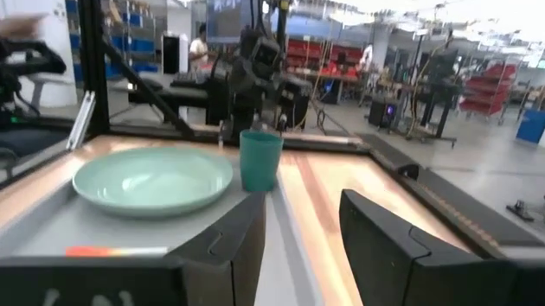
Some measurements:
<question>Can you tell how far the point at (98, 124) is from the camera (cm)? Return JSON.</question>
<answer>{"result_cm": 72}</answer>
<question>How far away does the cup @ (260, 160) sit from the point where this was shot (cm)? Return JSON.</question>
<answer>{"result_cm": 49}</answer>
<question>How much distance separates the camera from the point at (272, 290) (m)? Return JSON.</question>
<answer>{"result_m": 0.31}</answer>
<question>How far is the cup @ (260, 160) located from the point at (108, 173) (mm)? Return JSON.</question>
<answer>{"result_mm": 278}</answer>
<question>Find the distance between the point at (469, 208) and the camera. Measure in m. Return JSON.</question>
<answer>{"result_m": 2.47}</answer>
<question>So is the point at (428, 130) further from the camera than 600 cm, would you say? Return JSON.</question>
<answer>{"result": false}</answer>
